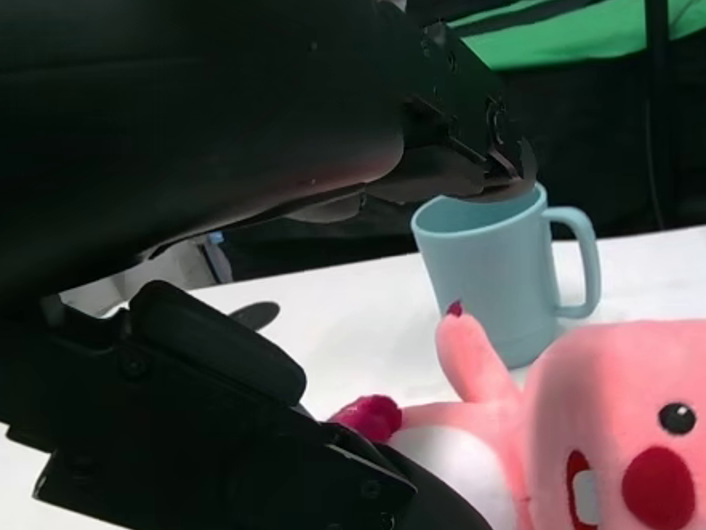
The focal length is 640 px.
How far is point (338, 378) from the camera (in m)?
0.431
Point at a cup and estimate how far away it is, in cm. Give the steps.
Pixel: (495, 269)
Endpoints: (435, 298), (595, 242)
Span in the image = sqrt((595 - 435)**2 + (298 - 242)**2) = 170 px
Actual span ~ 9.5 cm
Distance from the camera = focal length * actual span / span in the image = 640 * 9.5 / 170 = 35.8 cm
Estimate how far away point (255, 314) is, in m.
0.550
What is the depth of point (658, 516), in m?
0.172
